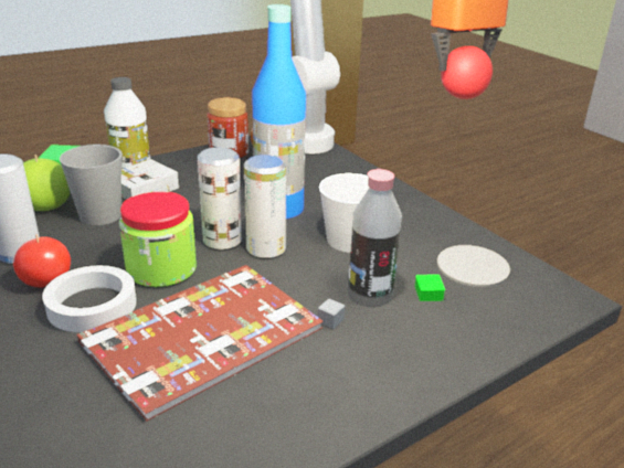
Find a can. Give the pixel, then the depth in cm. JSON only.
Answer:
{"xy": [220, 198], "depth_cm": 85.2}

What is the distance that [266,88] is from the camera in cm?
88.7

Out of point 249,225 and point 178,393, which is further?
point 249,225

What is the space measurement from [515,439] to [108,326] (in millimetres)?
1436

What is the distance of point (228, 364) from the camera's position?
681 millimetres

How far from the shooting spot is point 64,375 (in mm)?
678

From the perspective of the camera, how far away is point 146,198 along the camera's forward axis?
0.817 m

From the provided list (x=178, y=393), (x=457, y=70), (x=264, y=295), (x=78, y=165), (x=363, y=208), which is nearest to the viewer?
(x=178, y=393)

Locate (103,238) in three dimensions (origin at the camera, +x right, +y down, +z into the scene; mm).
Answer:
(-291, 7, 915)

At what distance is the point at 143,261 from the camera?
2.599 ft

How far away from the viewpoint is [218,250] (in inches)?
35.32

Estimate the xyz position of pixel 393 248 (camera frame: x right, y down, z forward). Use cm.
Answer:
(9.7, 1.8, 75.8)

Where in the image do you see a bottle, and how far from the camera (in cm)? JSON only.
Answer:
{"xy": [282, 108], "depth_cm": 89.2}

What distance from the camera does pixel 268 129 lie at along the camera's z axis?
2.983 feet

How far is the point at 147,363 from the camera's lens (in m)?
0.680

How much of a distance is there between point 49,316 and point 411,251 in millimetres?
474

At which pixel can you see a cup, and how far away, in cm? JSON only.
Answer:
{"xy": [94, 182], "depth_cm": 90.5}

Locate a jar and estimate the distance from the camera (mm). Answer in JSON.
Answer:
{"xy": [157, 238], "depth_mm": 776}

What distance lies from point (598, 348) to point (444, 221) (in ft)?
4.854

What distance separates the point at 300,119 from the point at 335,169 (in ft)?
0.775

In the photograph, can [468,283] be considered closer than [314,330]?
No
